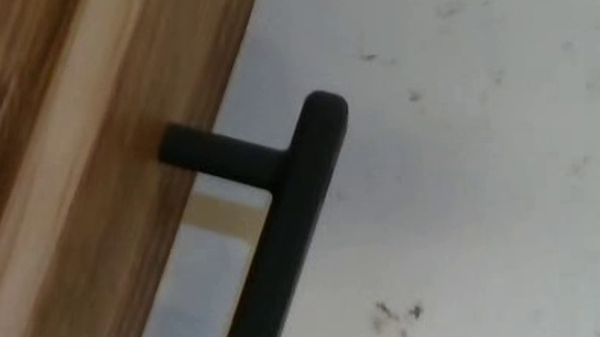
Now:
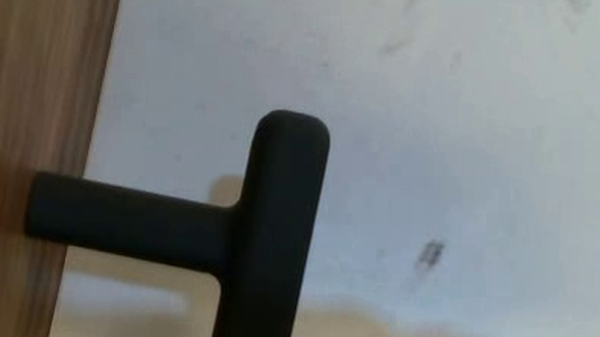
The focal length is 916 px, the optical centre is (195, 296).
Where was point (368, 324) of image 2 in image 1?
out of view
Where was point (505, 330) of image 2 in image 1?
out of view
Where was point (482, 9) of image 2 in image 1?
out of view
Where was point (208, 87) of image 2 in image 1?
out of view
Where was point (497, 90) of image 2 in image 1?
out of view
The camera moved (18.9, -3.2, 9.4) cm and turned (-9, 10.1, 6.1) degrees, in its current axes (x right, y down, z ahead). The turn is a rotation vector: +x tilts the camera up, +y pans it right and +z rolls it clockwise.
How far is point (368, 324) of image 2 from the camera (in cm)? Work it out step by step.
In image 1: out of view, so can't triangulate
Estimated depth ≈ 24.5 cm
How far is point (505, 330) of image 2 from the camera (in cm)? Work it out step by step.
In image 1: out of view, so can't triangulate
Estimated depth ≈ 24.4 cm
